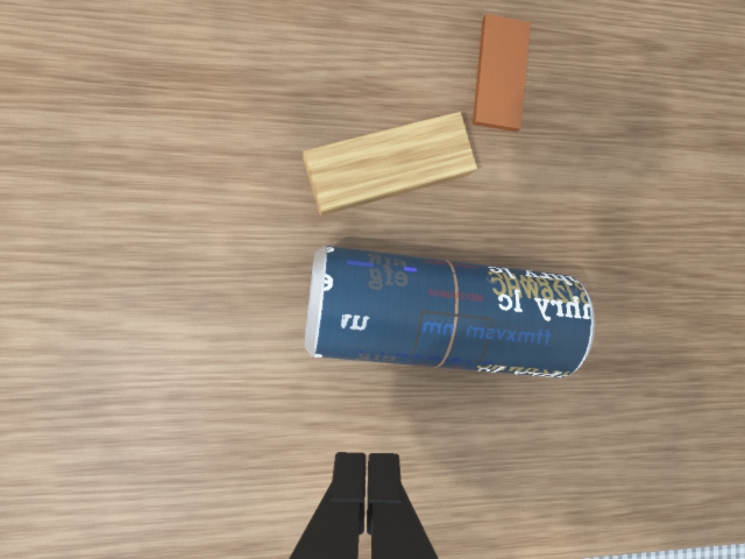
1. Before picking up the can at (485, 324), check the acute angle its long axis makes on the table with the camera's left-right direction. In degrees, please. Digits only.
6
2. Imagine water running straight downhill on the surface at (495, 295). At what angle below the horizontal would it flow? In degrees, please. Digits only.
26
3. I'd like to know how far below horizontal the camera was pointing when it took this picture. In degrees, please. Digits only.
81
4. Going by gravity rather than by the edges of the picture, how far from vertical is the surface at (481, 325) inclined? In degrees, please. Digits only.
84
